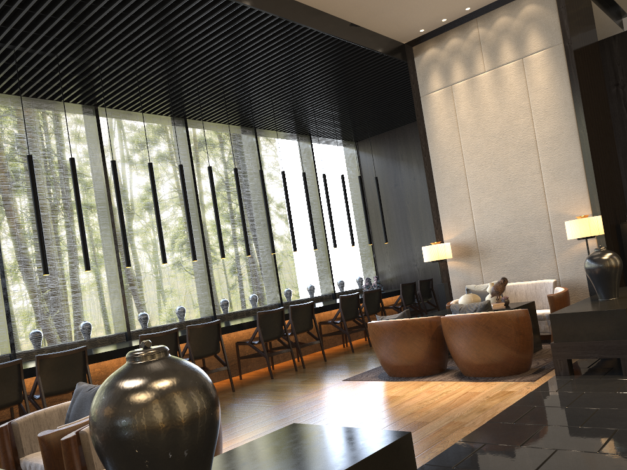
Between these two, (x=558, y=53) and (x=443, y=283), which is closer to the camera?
(x=558, y=53)

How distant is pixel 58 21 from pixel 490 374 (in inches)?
219

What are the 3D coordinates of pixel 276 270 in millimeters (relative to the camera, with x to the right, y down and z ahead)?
(-662, 625, 9911)

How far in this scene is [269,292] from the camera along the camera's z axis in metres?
10.0

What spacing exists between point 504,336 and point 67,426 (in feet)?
11.5

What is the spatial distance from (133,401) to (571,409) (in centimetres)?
328

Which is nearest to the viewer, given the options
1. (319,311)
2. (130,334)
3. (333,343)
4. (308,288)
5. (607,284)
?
(607,284)

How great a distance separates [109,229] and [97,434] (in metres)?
6.94

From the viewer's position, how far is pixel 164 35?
6.12 m

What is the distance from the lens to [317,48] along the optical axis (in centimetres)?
712

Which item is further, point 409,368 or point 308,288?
point 308,288

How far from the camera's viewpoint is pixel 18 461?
10.6ft

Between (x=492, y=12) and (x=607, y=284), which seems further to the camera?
(x=492, y=12)

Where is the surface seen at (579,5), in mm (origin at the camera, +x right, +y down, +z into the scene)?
(3263, -2816, 7099)

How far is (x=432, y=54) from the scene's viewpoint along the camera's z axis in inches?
307

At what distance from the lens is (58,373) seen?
494 centimetres

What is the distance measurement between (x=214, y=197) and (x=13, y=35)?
9.67 feet

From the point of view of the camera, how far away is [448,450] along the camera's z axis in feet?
10.5

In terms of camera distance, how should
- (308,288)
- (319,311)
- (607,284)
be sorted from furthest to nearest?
(308,288) → (319,311) → (607,284)

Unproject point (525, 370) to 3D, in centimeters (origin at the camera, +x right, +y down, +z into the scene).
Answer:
(187, 120, 492)

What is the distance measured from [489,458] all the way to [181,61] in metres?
5.75

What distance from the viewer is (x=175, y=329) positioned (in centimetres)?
585

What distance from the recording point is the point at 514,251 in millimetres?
7132
